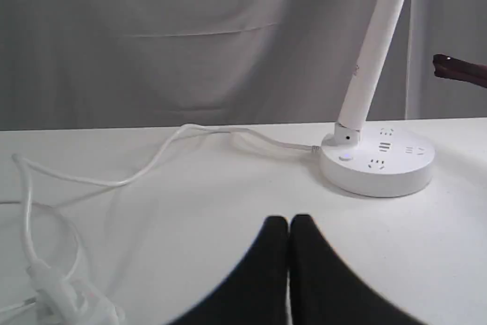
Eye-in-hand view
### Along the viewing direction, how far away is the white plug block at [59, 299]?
~31.3 centimetres

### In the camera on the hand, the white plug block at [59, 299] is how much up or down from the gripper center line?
down: 14.5 centimetres

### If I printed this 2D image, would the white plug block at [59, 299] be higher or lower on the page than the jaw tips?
lower

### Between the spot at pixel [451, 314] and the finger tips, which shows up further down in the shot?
the spot at pixel [451, 314]

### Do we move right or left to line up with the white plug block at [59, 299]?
left

